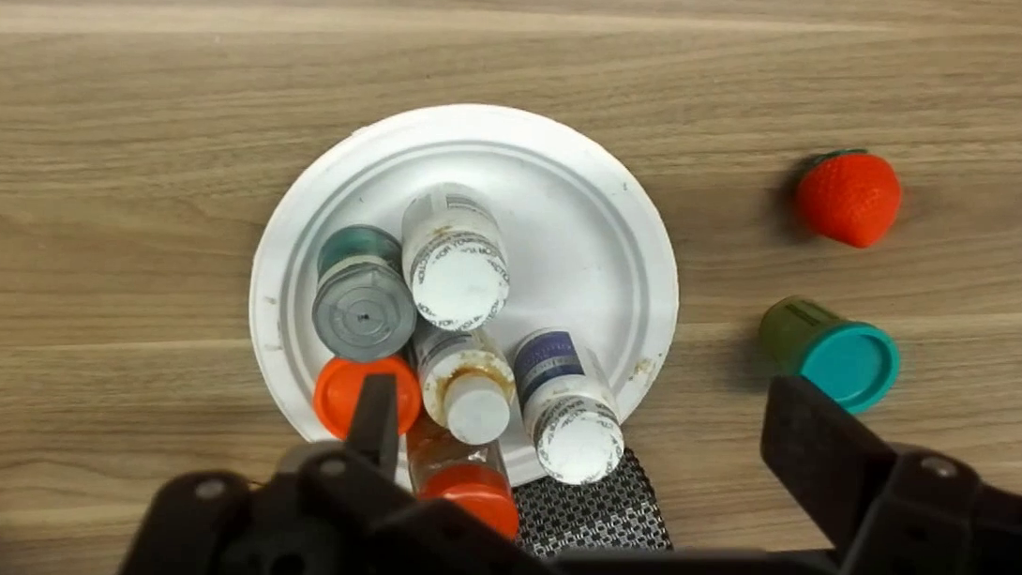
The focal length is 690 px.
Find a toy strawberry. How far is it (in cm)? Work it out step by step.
Pixel: (849, 189)
Edges: (834, 238), (865, 150)
Apparent span = √((865 - 834)² + (238 - 150)²) = 93 px
Actual span ≈ 4.3 cm
Depth = focal length · actual span / apparent span = 690 · 4.3 / 93 = 31.9 cm
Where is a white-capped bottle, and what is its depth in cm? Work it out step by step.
Pixel: (565, 394)
Edges: (522, 415), (613, 396)
Apparent span = √((613 - 522)² + (415 - 396)²) = 93 px
Actual span ≈ 4.3 cm
Depth = focal length · actual span / apparent span = 690 · 4.3 / 93 = 31.9 cm
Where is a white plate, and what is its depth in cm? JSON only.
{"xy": [569, 204], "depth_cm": 34.7}
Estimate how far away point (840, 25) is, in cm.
33.0
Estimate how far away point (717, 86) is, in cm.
33.7
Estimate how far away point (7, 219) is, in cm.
33.4
